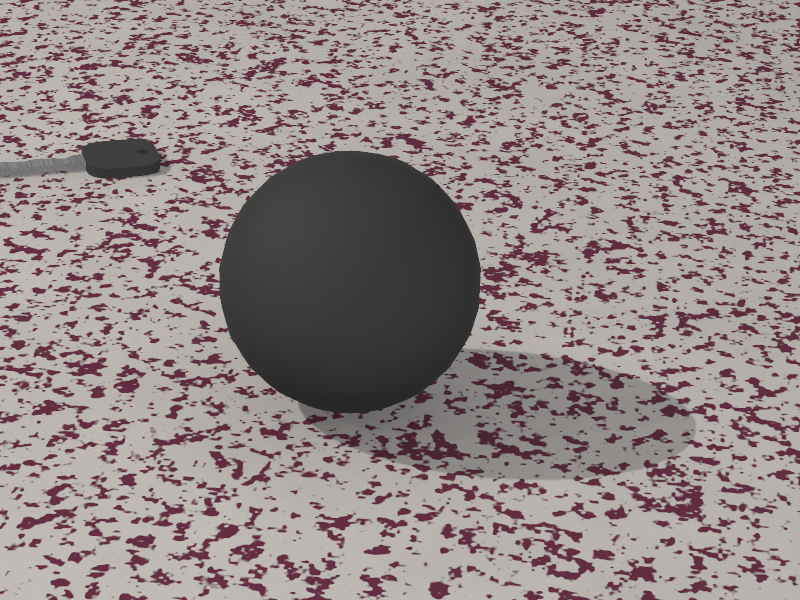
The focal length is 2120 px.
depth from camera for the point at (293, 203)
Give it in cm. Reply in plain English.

The camera is 51.7 centimeters from the point at (293, 203).

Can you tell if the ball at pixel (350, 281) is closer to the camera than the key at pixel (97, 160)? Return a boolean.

true

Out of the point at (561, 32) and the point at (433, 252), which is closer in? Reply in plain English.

The closer one is the point at (433, 252).

